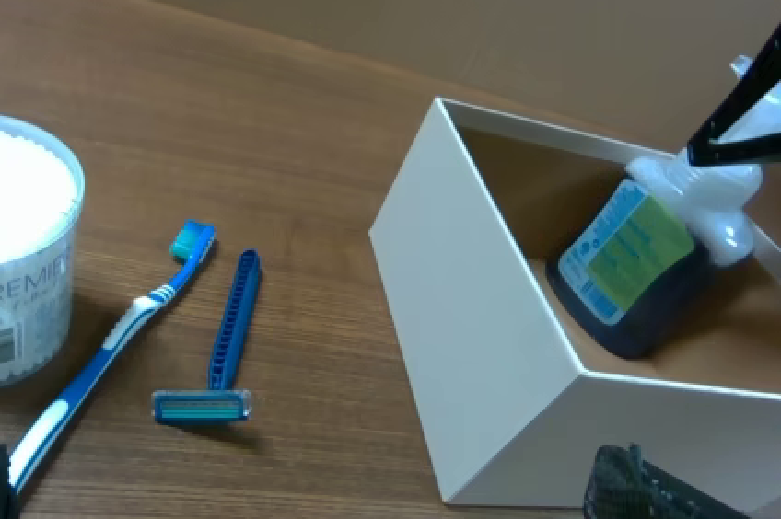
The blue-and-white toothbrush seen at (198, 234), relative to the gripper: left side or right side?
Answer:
left
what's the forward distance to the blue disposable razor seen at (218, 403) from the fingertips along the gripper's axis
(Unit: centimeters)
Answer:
13.0 cm
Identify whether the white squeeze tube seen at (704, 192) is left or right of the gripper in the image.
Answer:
right
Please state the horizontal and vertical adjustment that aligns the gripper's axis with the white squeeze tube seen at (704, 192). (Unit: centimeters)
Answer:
right by 21.7 cm, then down by 3.4 cm
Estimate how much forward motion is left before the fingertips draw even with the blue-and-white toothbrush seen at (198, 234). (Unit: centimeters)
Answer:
23.6 cm
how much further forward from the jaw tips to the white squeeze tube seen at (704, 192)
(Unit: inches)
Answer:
9.3 in
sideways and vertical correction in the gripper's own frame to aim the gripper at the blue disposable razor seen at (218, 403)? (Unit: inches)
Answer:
left by 1.4 in, then down by 3.6 in
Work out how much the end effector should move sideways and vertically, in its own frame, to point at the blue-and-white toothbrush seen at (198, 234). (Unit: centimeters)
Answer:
left by 5.9 cm, then down by 6.0 cm
